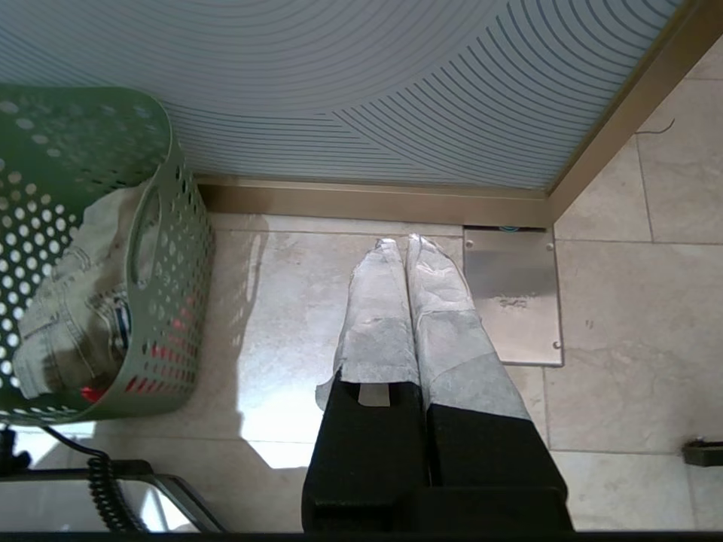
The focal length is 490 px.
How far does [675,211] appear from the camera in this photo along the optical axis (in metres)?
0.904

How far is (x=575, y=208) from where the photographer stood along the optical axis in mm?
905

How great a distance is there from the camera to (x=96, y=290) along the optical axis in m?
0.635

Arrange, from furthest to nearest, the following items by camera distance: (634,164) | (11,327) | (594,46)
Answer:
(634,164) > (11,327) > (594,46)

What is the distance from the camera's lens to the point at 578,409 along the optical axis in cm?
75.7

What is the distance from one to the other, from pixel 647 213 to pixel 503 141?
17.34 inches

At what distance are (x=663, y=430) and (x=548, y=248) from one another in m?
0.342

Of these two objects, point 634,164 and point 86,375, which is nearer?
point 86,375

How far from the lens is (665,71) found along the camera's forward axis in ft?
1.667

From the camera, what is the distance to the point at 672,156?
3.136 feet

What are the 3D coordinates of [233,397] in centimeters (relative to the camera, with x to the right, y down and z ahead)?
(-20.1, 19.9, 76.2)

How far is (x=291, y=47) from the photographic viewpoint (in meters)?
0.486

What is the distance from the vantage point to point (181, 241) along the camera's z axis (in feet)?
2.090

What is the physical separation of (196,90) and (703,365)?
34.10 inches

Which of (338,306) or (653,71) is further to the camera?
(338,306)

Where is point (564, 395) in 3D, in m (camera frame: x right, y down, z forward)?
(0.323, 0.199, 0.766)

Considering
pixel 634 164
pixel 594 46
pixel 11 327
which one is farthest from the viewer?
pixel 634 164

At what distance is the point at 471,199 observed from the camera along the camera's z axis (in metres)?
0.800

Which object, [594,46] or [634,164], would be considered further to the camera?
[634,164]

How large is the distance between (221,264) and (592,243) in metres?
0.663

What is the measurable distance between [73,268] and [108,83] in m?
0.253

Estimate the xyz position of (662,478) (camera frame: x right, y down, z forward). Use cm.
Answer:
(45.2, 31.2, 71.6)

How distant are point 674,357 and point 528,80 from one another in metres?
0.553
